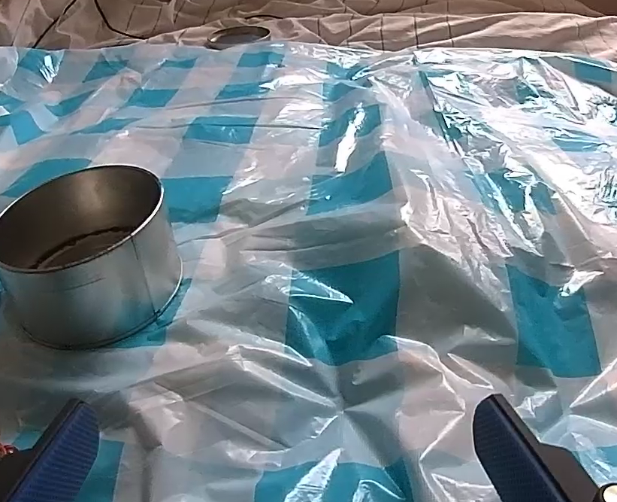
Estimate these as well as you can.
<question>How much more depth does the spot at x=598, y=432 have than the spot at x=524, y=466, in cm? Return JSON.</question>
<answer>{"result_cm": 7.9}</answer>
<question>Work out how much farther the spot at x=361, y=185 lies from the camera than the tin at x=89, y=275 does. In cm, please. Return JSON.</question>
<answer>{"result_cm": 11.2}</answer>
<question>The plastic sheet at x=434, y=260 closer than 30 centimetres to the lens? Return JSON.</question>
<answer>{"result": true}</answer>
